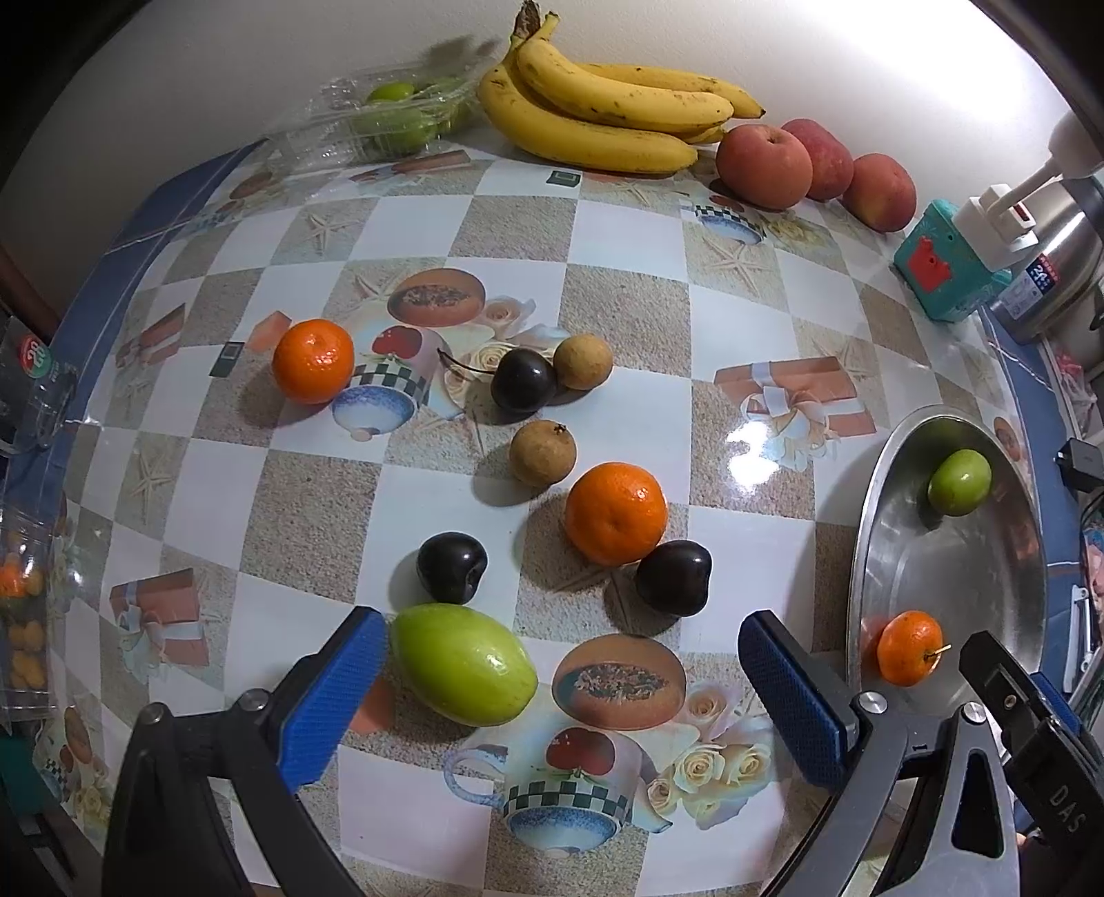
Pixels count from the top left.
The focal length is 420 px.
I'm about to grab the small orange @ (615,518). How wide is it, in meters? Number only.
0.036
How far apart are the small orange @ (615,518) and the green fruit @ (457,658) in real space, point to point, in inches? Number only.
2.7
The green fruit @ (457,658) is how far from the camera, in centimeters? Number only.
12.1
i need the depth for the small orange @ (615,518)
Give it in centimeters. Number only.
14.2
